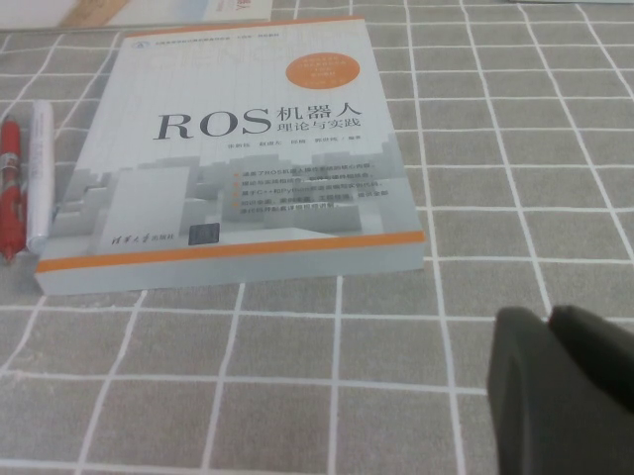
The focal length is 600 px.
Input: How much farther off is the surface at 265,255 than the surface at 27,425 in inches?
Output: Around 1.7 inches.
Input: what is distance between the surface at 265,255 and the surface at 27,425
(Unit: inches)
Output: Around 4.8 inches.
Input: The surface at 235,384 vs the surface at 517,78, which is nearer the lens?
Output: The surface at 235,384.
Input: Which has the larger distance to the camera, the surface at 289,454 or the surface at 425,275?
Output: The surface at 425,275.
